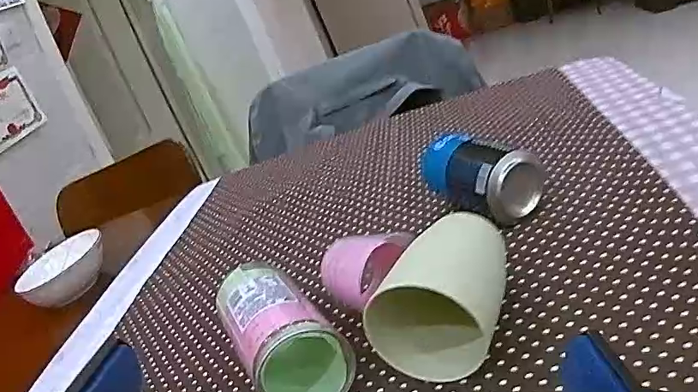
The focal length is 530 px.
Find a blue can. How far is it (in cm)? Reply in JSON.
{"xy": [483, 176], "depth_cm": 42.5}
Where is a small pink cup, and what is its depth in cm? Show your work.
Pixel: (359, 266)
Endpoints: (332, 297), (376, 233)
Apparent size = sqrt((376 - 332)**2 + (297 - 233)**2) = 78 px
Actual size ~ 6.0 cm
Depth = focal length * actual size / apparent size = 530 * 6.0 / 78 = 40.8 cm
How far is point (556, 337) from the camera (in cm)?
30.9
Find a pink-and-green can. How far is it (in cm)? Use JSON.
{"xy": [286, 339], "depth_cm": 31.2}
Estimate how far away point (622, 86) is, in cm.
60.5
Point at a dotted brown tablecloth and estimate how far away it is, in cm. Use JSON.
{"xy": [564, 279], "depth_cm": 35.2}
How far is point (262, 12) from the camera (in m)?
2.513
